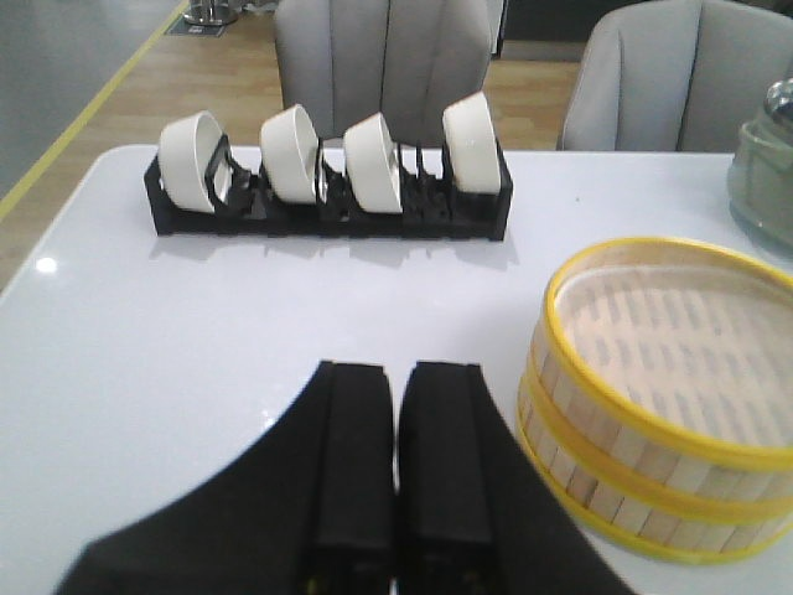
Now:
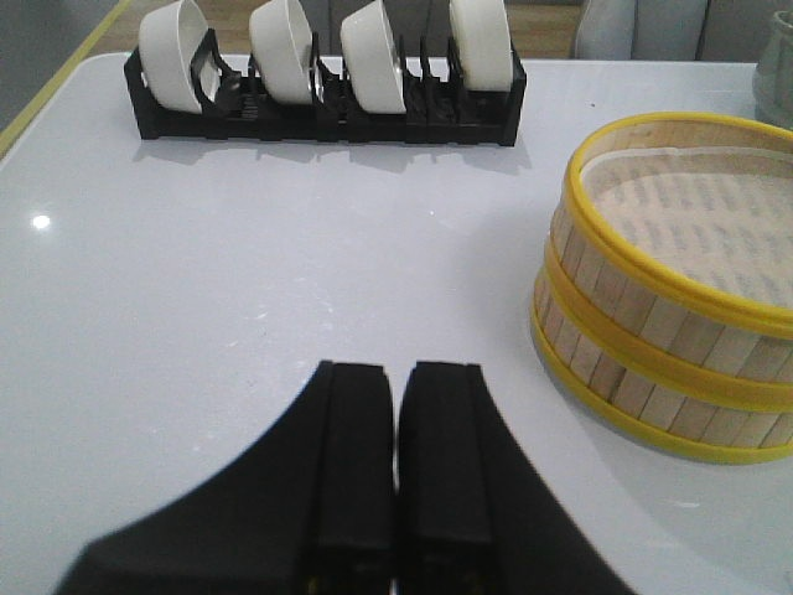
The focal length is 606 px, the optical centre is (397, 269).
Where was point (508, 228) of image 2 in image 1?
[496, 326]
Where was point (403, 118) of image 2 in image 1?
[400, 217]
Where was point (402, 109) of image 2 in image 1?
[398, 210]
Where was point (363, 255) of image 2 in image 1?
[361, 355]
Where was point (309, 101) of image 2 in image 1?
[313, 201]
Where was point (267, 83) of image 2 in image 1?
[274, 186]
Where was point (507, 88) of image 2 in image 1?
[496, 192]
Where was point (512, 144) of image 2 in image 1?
[501, 239]
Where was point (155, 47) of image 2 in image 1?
[173, 157]
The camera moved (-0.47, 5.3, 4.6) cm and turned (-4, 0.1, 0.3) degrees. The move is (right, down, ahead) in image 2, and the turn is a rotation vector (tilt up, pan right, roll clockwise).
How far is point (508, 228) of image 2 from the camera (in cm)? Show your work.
Same point in image 1: (496, 326)
Lens distortion: small
Corrected for the turn = (496, 326) rotated by (4, -0.1, -0.3) degrees = (495, 283)
Shift in y = 283 - 228 = 55 px
Pixels from centre = 283 - 269 = 14 px
Depth = (focal length · move down - pixels from centre · move ahead) / shift = (606 · 5.3 - 14 · 4.6) / 55 = (3211.8 - 64.4) / 55 = 3147.4 / 55 = 57.2 cm
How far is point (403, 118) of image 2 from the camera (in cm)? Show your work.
Same point in image 1: (400, 217)
Lens distortion: small
Corrected for the turn = (400, 217) rotated by (4, -0.1, -0.3) degrees = (399, 174)
Shift in y = 174 - 118 = 56 px
Pixels from centre = 174 - 269 = -95 px
Depth = (focal length · move down - pixels from centre · move ahead) / shift = (606 · 5.3 - (-95) · 4.6) / 56 = (3211.8 - (-437)) / 56 = 3648.8 / 56 = 65.2 cm
